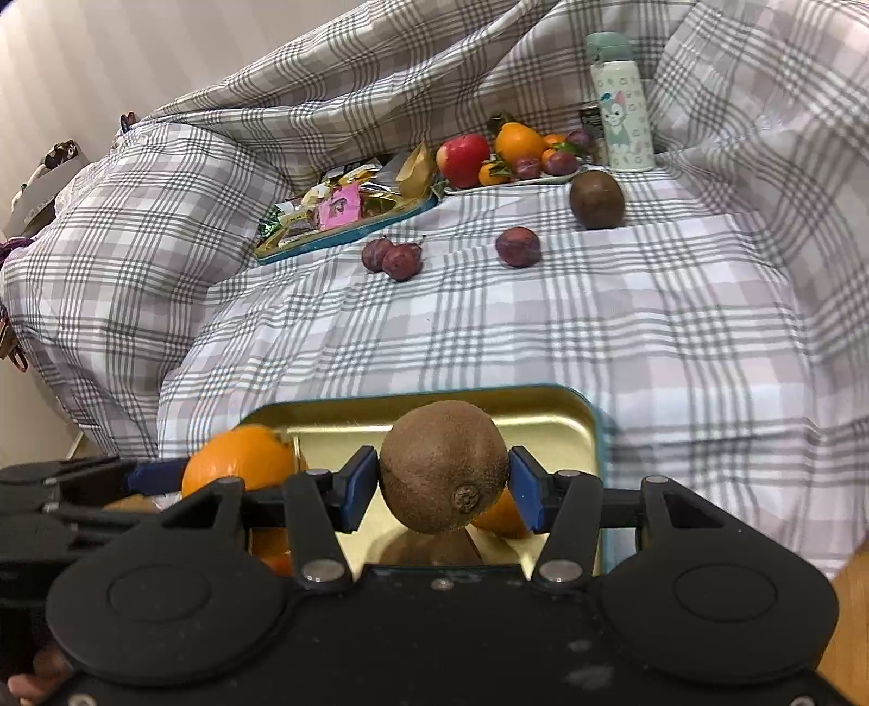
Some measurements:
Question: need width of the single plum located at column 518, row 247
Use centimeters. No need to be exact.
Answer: 4 cm.

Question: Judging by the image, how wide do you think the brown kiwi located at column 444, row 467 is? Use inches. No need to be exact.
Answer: 2 in.

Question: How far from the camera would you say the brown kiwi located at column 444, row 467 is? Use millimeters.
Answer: 125 mm.

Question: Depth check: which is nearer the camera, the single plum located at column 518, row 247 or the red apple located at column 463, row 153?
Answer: The single plum.

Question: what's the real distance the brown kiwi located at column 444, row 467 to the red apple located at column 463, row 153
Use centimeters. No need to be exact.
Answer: 48 cm.

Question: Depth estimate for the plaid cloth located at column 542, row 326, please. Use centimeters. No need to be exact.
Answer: 32 cm.

